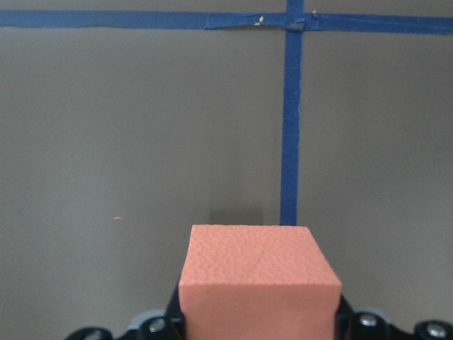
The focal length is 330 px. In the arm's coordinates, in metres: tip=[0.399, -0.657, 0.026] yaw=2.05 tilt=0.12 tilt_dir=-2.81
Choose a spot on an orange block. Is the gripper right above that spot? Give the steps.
Orange block: pixel (257, 282)
Spot straight below the gripper: (252, 289)
Offset right in the image ≈ -0.002 m
Offset up in the image ≈ 0.017 m
Image right, in the arm's axes = (cos(yaw), sin(yaw)) = (cos(2.05), sin(2.05)) = (-0.461, 0.887)
Image up, in the arm's axes = (-sin(yaw), cos(yaw)) = (-0.887, -0.461)
Move = offset right × image right + offset up × image up = -0.002 × (-0.461, 0.887) + 0.017 × (-0.887, -0.461) = (-0.014, -0.010) m
Target = tip + move = (0.399, -0.657) + (-0.014, -0.010) = (0.385, -0.667) m
Distance to move = √((-0.014)² + (-0.010)²) = 0.017 m
Lined up (within 0.02 m)? 0.017 < 0.02, so yes
